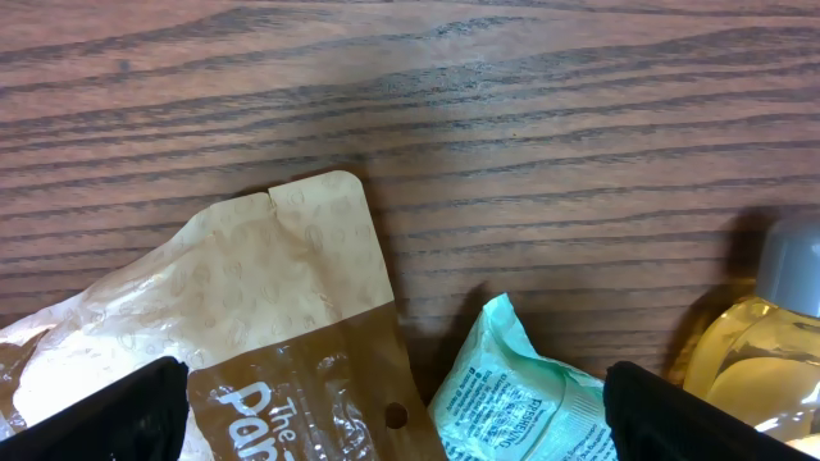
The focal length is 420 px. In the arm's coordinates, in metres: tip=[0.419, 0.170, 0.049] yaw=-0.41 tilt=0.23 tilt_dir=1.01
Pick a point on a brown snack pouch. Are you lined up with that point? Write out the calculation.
Brown snack pouch: at (258, 299)
Spot straight below the gripper: (402, 321)
Gap right in the image ≈ -0.041 m
Gap up in the image ≈ 0.011 m
Image right, in the arm's axes = (cos(yaw), sin(yaw)) = (cos(-0.41), sin(-0.41)) = (0.917, -0.399)
Image up, in the arm's axes = (-sin(yaw), cos(yaw)) = (0.399, 0.917)
Move = gap right * image right + gap up * image up = -0.041 * (0.917, -0.399) + 0.011 * (0.399, 0.917) = (-0.033, 0.026) m
Goal = tip + move = (0.419, 0.170) + (-0.033, 0.026) = (0.386, 0.196) m
Length of the move = sqrt((-0.033)^2 + 0.026^2) = 0.042 m
Lined up (within 0.02 m)? 0.042 >= 0.02, so no
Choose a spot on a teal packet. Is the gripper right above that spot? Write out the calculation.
Teal packet: at (516, 407)
Spot straight below the gripper: (402, 321)
Gap right in the image ≈ 0.034 m
Gap up in the image ≈ -0.022 m
Image right, in the arm's axes = (cos(yaw), sin(yaw)) = (cos(-0.41), sin(-0.41)) = (0.917, -0.399)
Image up, in the arm's axes = (-sin(yaw), cos(yaw)) = (0.399, 0.917)
Move = gap right * image right + gap up * image up = 0.034 * (0.917, -0.399) + (-0.022) * (0.399, 0.917) = (0.022, -0.034) m
Goal = tip + move = (0.419, 0.170) + (0.022, -0.034) = (0.441, 0.136) m
Length of the move = sqrt(0.022^2 + (-0.034)^2) = 0.040 m
Lined up (within 0.02 m)? 0.040 >= 0.02, so no
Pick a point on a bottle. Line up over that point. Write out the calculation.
Bottle: at (752, 373)
Spot straight below the gripper: (402, 321)
Gap right in the image ≈ 0.105 m
Gap up in the image ≈ -0.013 m
Image right, in the arm's axes = (cos(yaw), sin(yaw)) = (cos(-0.41), sin(-0.41)) = (0.917, -0.399)
Image up, in the arm's axes = (-sin(yaw), cos(yaw)) = (0.399, 0.917)
Move = gap right * image right + gap up * image up = 0.105 * (0.917, -0.399) + (-0.013) * (0.399, 0.917) = (0.091, -0.054) m
Goal = tip + move = (0.419, 0.170) + (0.091, -0.054) = (0.510, 0.116) m
Length of the move = sqrt(0.091^2 + (-0.054)^2) = 0.106 m
Lined up already (within 0.02 m)? 0.106 >= 0.02, so no
